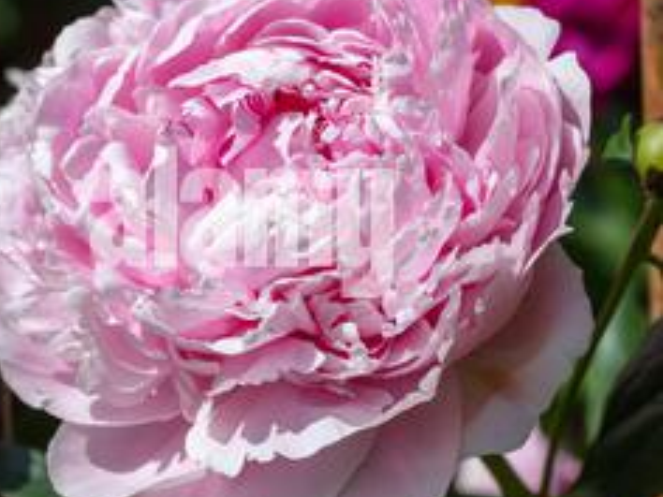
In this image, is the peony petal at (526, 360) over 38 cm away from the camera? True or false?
true

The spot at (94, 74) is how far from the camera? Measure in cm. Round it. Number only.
82

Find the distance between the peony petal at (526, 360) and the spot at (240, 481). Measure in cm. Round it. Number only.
7

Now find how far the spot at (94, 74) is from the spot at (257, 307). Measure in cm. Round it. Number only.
8

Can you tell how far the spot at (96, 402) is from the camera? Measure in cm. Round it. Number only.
80

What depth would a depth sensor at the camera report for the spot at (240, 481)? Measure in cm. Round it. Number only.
79

